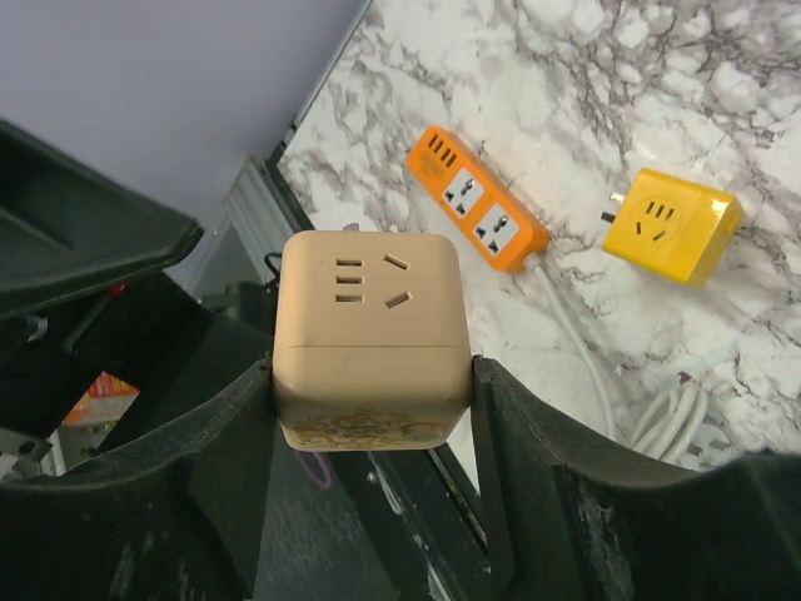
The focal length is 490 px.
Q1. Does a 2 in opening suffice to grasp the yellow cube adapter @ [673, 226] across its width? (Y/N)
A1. N

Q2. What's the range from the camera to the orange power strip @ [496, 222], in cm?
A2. 41.8

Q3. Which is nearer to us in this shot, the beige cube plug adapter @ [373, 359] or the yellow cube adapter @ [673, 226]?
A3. beige cube plug adapter

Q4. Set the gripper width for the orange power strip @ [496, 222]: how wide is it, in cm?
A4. 5.2

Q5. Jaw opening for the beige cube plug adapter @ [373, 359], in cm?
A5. 5.3

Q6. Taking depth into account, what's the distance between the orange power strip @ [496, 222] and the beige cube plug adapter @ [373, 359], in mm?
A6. 311

